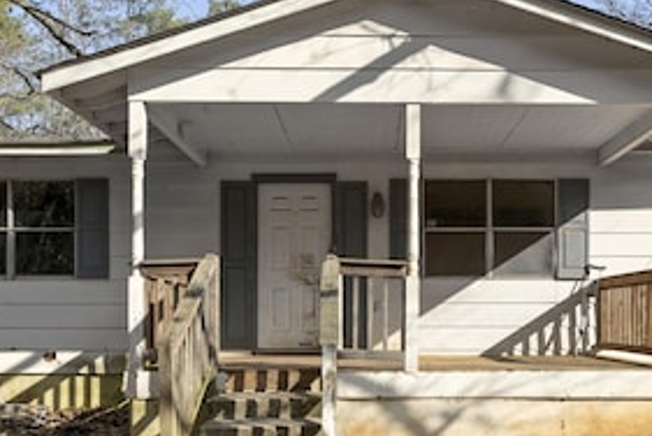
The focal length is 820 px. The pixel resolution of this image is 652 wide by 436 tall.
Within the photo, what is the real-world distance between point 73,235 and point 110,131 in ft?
4.48

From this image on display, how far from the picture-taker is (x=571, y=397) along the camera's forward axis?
6.55m

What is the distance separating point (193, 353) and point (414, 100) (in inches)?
106

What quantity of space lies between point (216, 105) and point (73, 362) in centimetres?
347

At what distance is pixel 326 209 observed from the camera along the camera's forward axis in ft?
29.9

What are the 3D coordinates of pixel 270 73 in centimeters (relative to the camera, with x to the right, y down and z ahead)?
(-44, -117, 683)

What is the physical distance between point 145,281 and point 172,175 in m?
2.48

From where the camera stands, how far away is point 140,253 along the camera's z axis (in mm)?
6809

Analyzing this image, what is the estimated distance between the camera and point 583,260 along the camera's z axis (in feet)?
28.4

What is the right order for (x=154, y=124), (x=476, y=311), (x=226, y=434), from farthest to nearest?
(x=476, y=311), (x=154, y=124), (x=226, y=434)

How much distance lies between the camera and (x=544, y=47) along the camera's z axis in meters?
6.75

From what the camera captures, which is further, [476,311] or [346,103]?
[476,311]

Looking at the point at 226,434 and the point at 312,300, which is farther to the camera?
the point at 312,300

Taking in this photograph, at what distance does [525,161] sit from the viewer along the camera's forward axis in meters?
8.86

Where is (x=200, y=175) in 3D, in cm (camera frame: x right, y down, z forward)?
(-135, -45, 910)

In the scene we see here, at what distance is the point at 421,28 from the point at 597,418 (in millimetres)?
3527

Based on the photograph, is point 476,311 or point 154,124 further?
point 476,311

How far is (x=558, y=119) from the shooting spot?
7407 mm

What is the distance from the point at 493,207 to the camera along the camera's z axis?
8.88 m

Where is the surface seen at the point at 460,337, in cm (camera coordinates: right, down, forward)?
(146, 129, 872)

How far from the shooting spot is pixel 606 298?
840 cm

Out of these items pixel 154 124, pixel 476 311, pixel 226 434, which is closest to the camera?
pixel 226 434

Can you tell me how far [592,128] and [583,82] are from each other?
117 centimetres
